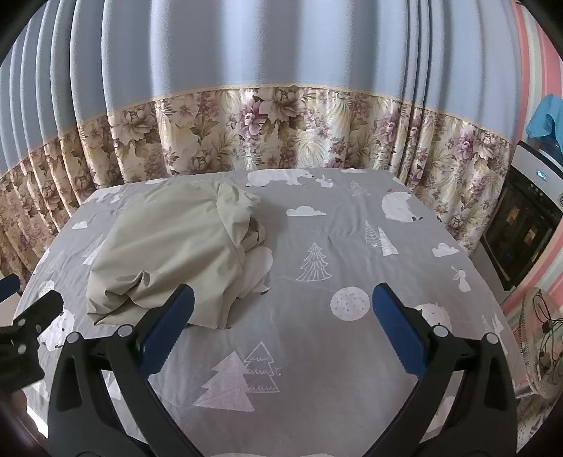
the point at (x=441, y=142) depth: 64.4 centimeters
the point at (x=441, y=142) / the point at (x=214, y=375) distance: 98.0 centimeters
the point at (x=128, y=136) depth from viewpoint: 51.9 centimeters
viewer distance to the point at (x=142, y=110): 52.8 centimeters
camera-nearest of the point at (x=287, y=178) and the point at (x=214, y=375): the point at (x=214, y=375)
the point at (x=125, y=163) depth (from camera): 54.8 centimeters
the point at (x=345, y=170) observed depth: 61.8 centimeters
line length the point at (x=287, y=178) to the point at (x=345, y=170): 18.6 centimeters
